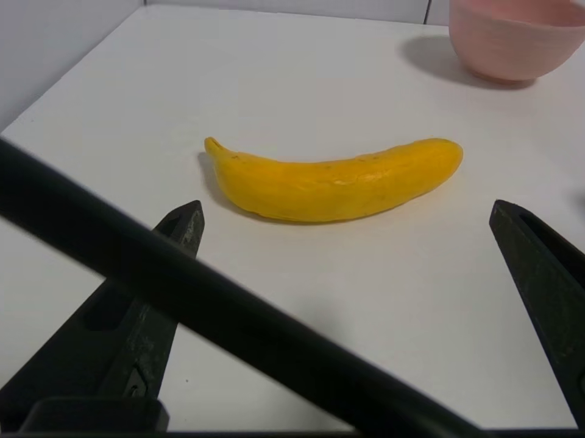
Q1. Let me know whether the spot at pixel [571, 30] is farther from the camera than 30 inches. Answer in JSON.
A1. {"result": false}

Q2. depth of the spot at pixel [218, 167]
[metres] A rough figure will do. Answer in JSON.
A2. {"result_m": 0.26}

